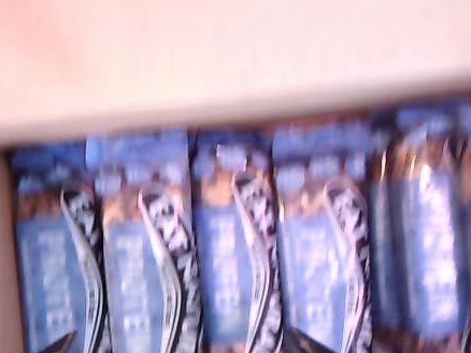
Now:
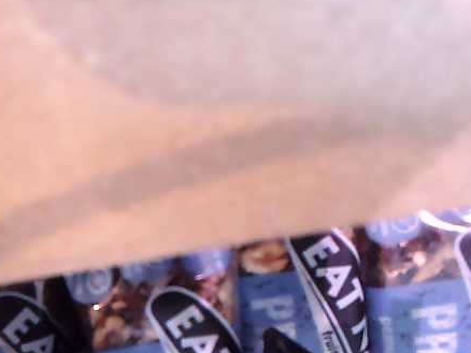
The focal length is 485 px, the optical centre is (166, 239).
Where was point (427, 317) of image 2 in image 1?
[309, 240]
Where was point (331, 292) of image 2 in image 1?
[255, 220]
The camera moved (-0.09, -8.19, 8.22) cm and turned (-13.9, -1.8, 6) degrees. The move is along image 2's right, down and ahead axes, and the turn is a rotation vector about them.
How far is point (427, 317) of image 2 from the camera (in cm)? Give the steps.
Match in image 1: (309, 240)
Lens distortion: small
Corrected for the turn = (309, 240) rotated by (13.9, 1.8, -6) degrees = (324, 103)
Shift in y = 103 - 317 = -214 px
Pixels from centre = 103 - 239 = -136 px
Depth = (focal length · move down - pixels from centre · move ahead) / shift = (485 · (-8.19) - (-136) · 8.22) / (-214) = (-3972.15 - (-1117.92)) / (-214) = -2854.23 / (-214) = 13.3 cm
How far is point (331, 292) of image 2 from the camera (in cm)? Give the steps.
Match in image 1: (255, 220)
Lens distortion: small
Corrected for the turn = (255, 220) rotated by (13.9, 1.8, -6) degrees = (266, 88)
Shift in y = 88 - 292 = -204 px
Pixels from centre = 88 - 239 = -151 px
Depth = (focal length · move down - pixels from centre · move ahead) / shift = (485 · (-8.19) - (-151) · 8.22) / (-204) = (-3972.15 - (-1241.22)) / (-204) = -2730.93 / (-204) = 13.4 cm
